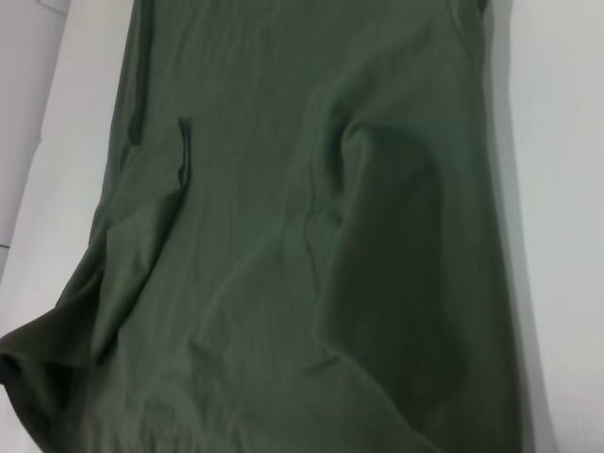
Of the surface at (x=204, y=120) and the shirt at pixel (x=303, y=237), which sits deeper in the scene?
surface at (x=204, y=120)

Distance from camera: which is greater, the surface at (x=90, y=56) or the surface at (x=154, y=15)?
surface at (x=90, y=56)

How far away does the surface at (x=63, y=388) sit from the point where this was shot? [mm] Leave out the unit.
506

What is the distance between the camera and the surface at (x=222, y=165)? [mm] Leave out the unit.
410

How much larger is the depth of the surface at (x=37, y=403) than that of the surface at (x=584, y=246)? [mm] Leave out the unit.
286

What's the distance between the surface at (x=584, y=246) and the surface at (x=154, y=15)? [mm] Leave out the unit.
528

